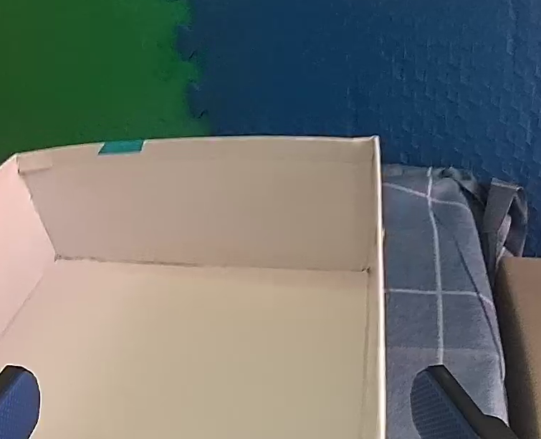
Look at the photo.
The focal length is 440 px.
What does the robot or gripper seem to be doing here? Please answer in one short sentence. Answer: The gripper seems to be held open over an empty container, perhaps to put something in or take something out.
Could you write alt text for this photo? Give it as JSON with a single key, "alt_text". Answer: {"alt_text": "View from above of a pale open box beside blue-grey checked fabric, with green and blue textured matting behind and gripper tips at the lower edges."}
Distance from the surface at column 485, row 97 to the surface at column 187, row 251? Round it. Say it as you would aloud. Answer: thirty-five centimetres
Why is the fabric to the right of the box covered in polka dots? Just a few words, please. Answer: It isn't; it has a checked pattern.
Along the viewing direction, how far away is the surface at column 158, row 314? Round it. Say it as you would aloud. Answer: thirty-two centimetres
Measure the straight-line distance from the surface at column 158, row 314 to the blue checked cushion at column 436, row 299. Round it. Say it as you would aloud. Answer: twenty-one centimetres
